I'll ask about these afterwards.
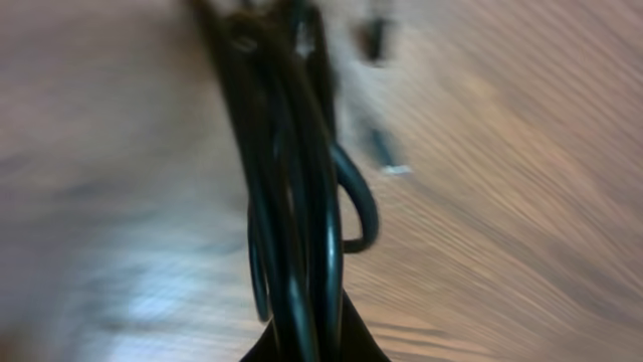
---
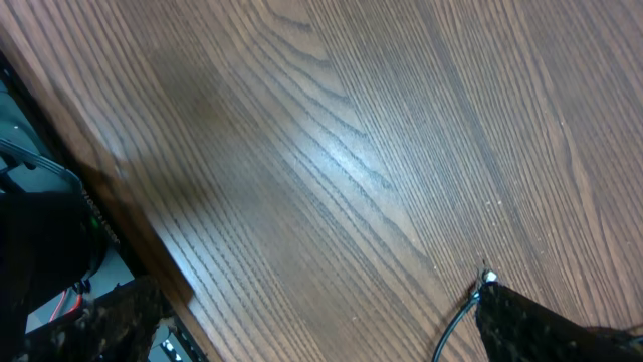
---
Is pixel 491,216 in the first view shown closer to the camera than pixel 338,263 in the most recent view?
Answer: Yep
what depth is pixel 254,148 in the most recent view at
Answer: 25.7 cm
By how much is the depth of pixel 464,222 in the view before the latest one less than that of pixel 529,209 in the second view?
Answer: 5.7 cm
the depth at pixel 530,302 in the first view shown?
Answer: 27.4 cm
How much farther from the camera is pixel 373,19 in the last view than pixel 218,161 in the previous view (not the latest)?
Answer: 8.1 cm
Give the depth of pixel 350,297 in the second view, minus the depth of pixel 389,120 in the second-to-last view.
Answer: 8.4 cm
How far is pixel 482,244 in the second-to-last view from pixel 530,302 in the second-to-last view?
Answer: 8.6 cm
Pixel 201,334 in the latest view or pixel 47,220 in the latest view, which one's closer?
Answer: Pixel 47,220 in the latest view
